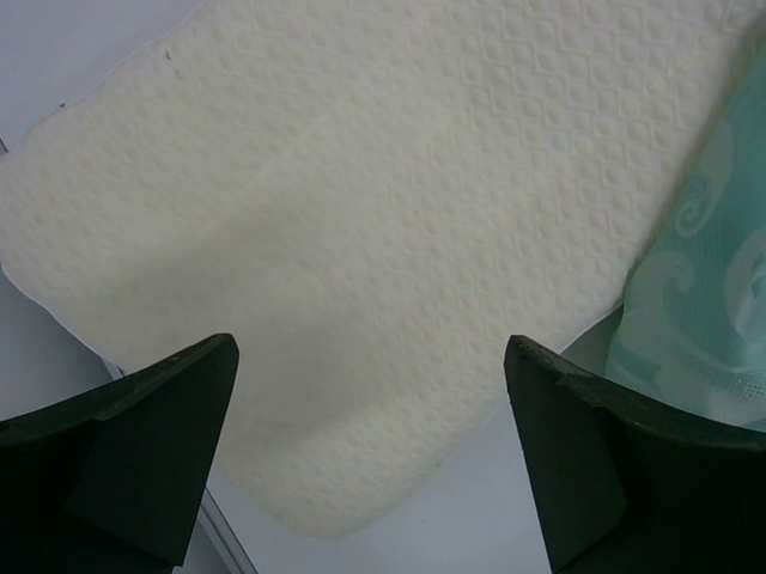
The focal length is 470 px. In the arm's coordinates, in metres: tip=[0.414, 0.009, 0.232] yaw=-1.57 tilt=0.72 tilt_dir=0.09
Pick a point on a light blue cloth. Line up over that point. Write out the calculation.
Light blue cloth: at (687, 349)
Where the gripper would land: (395, 280)
Error right in the picture ≈ 0.170 m
Error up in the picture ≈ -0.037 m
Picture right, in the arm's axes = (cos(yaw), sin(yaw)) = (cos(-1.57), sin(-1.57)) = (0.001, -1.000)
Picture up, in the arm's axes = (-sin(yaw), cos(yaw)) = (1.000, 0.001)
Move = error right * picture right + error up * picture up = 0.170 * (0.001, -1.000) + (-0.037) * (1.000, 0.001) = (-0.037, -0.170) m
New position = tip + move = (0.414, 0.009) + (-0.037, -0.170) = (0.377, -0.161) m
Length of the move = sqrt((-0.037)^2 + (-0.170)^2) = 0.174 m
Lined up before moving (within 0.02 m)? 0.174 >= 0.02, so no
